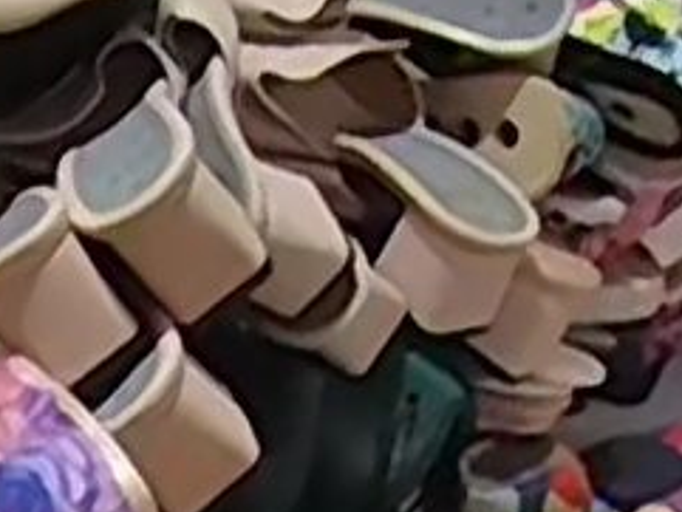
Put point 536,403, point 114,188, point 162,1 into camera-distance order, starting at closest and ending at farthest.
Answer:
point 114,188, point 162,1, point 536,403

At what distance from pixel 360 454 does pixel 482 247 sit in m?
0.114

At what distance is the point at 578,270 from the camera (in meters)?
0.859

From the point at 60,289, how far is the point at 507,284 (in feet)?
0.780

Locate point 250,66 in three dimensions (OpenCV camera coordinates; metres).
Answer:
(-0.041, -0.086, 0.831)

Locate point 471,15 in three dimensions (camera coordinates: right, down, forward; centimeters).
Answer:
(6.1, -11.2, 85.5)

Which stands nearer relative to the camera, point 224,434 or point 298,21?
point 224,434

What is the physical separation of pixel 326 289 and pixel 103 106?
0.119m

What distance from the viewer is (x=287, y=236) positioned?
0.751 m

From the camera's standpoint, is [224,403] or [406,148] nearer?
[224,403]

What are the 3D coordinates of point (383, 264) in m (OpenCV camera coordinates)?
(0.019, 0.004, 0.825)

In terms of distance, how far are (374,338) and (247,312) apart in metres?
0.071

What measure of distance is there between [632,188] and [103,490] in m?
0.388

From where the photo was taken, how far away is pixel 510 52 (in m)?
0.820

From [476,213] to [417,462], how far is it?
0.119m

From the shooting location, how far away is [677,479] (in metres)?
0.921

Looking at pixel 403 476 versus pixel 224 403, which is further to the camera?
pixel 403 476

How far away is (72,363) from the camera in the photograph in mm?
678

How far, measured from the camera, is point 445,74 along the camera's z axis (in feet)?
2.892

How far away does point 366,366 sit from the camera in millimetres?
816

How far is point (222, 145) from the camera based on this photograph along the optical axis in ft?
2.391

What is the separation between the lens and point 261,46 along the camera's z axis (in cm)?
82.7

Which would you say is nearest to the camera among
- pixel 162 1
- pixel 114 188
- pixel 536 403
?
pixel 114 188
